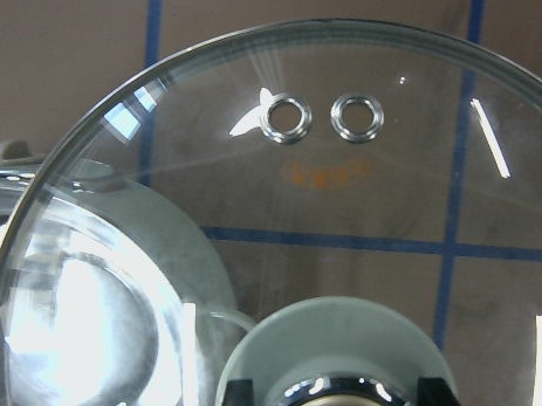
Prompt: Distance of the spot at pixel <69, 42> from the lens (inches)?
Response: 16.4

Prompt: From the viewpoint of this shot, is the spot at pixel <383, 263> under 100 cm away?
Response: yes

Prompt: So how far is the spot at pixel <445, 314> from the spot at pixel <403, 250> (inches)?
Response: 2.4

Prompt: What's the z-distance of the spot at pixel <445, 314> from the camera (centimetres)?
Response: 42.1

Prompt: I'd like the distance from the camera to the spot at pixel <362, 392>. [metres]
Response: 0.134

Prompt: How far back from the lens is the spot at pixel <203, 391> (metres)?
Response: 0.269

